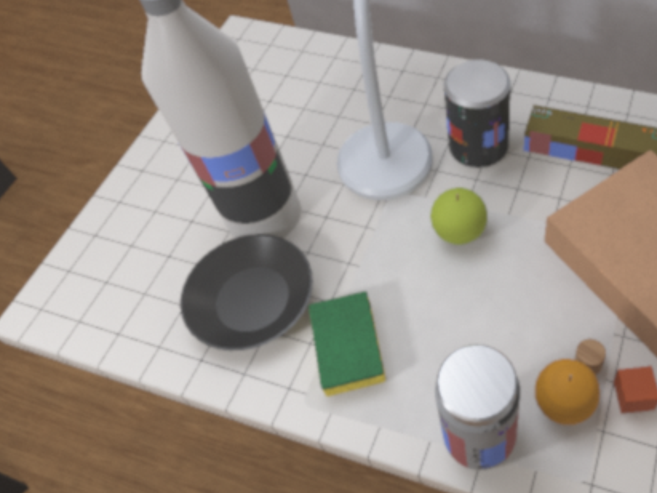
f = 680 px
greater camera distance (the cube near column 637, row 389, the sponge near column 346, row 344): the sponge
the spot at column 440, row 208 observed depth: 716 mm
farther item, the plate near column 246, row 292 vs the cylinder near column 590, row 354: the plate
